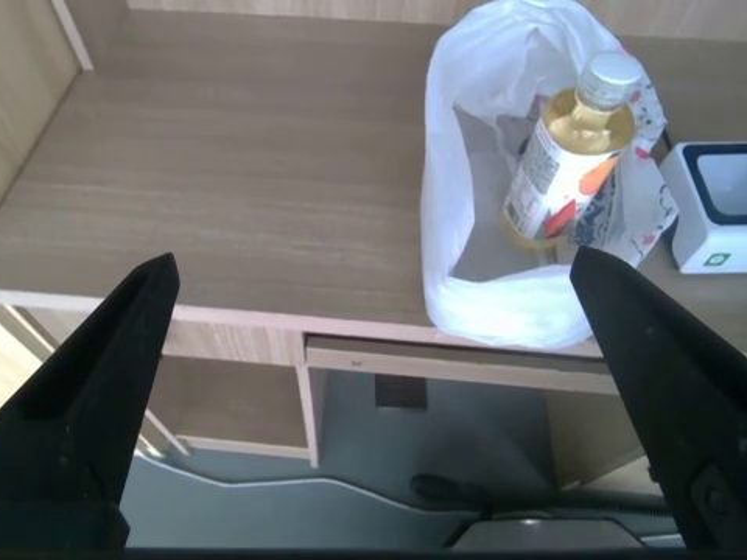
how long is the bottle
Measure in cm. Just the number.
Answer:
16.2
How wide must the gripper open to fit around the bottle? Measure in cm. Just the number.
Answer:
6.8
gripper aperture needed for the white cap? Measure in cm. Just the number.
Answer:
3.6
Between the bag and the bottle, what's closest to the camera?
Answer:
bottle
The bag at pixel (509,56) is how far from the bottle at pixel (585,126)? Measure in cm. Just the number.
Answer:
17.6
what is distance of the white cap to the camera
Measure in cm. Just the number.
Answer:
34.7
